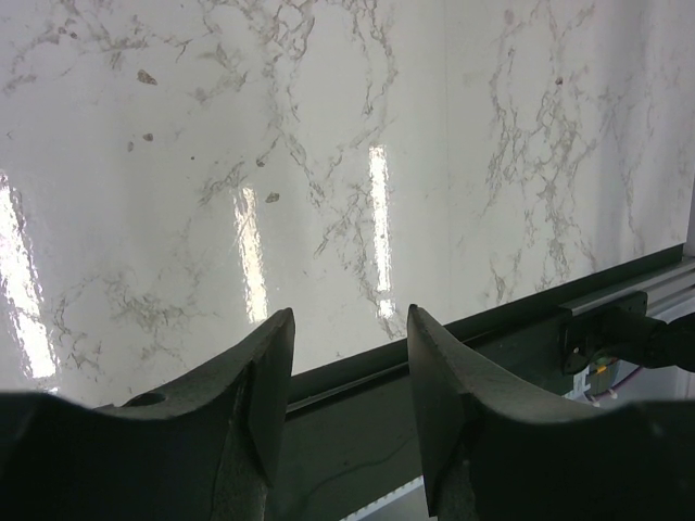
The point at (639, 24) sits 50.2 centimeters from the camera.
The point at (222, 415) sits 6.8 centimeters from the camera.
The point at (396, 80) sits 33.8 centimeters from the camera.
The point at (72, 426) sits 3.8 centimeters from the camera.
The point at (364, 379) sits 37.6 centimeters from the camera.
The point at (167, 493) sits 5.6 centimeters from the camera.
